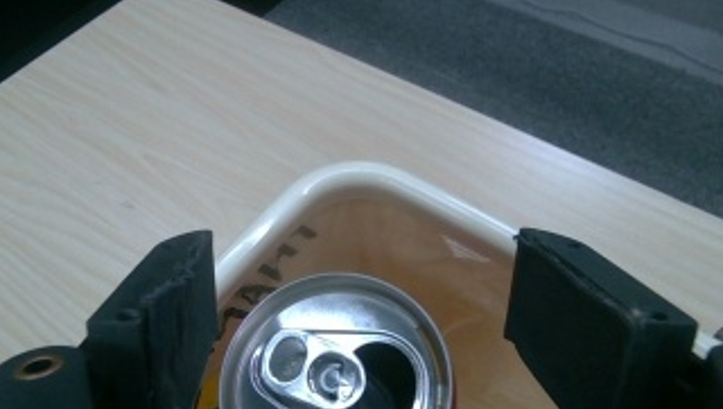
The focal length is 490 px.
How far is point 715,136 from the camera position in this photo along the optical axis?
121.9cm

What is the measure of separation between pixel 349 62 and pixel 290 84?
0.172ft

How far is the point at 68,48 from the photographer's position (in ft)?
1.350

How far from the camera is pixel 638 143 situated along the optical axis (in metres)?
1.208

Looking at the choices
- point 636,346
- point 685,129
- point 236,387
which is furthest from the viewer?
point 685,129

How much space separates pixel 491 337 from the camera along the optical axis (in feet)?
0.584

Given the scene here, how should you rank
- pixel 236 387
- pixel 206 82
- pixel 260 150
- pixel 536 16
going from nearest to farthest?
pixel 236 387, pixel 260 150, pixel 206 82, pixel 536 16

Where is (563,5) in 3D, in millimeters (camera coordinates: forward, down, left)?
(1482, -568, -574)

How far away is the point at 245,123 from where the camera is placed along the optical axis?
1.198 feet

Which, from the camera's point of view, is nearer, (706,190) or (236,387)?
(236,387)

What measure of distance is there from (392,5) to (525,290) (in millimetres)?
1521

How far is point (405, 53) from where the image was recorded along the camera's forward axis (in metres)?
1.376

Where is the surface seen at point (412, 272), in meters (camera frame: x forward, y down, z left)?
(0.170, 0.023, -0.017)

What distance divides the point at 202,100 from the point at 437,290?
0.279m

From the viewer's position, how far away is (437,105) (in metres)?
0.375

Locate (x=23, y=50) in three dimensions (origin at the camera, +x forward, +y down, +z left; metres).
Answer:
(0.982, -0.325, 0.711)

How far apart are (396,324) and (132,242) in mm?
260

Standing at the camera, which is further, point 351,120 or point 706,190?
point 706,190

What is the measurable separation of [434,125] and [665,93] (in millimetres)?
1182

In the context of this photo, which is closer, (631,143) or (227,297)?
(227,297)

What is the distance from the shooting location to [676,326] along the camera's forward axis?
6.7 centimetres

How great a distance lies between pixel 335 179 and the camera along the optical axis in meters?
0.146

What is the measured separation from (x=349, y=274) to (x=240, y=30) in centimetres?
37.4
